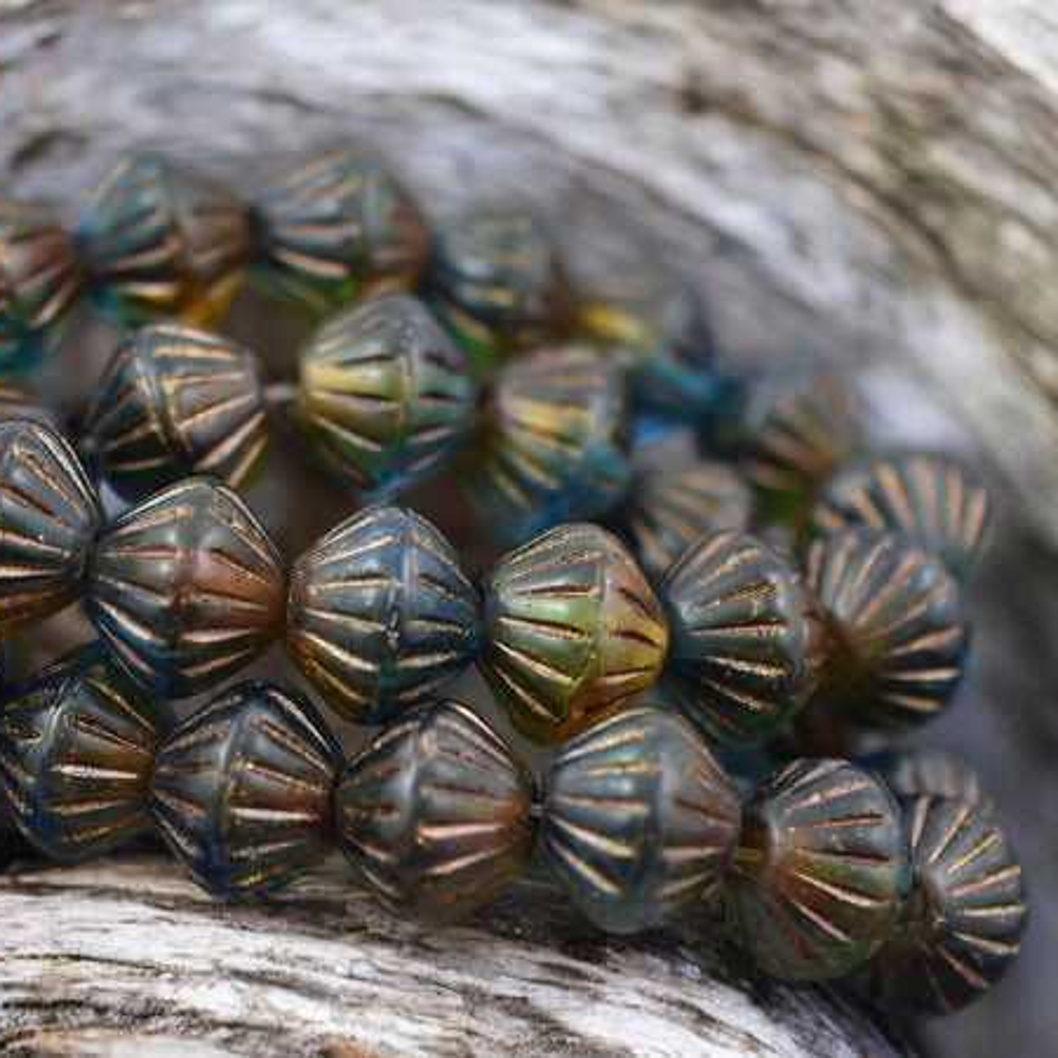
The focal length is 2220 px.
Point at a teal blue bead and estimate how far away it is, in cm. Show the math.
Location: (638, 819)
Opposite edges: (617, 932), (657, 711)
Apparent size = √((657 - 617)² + (932 - 711)²) = 225 px
Physical size ≈ 1.1 cm
Distance = focal length × physical size / apparent size = 2220 × 1.1 / 225 = 10.9 cm
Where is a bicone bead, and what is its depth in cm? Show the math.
Location: (436, 814)
Opposite edges: (426, 925), (445, 701)
Apparent size = √((445 - 426)² + (925 - 701)²) = 225 px
Physical size ≈ 1.1 cm
Distance = focal length × physical size / apparent size = 2220 × 1.1 / 225 = 10.9 cm
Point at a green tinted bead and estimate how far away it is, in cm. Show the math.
Location: (570, 633)
Opposite edges: (548, 744), (588, 525)
Apparent size = √((588 - 548)² + (744 - 525)²) = 223 px
Physical size ≈ 1.1 cm
Distance = focal length × physical size / apparent size = 2220 × 1.1 / 223 = 11.0 cm
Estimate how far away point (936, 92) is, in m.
0.13
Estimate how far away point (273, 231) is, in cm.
13.2
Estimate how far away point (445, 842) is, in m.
0.11
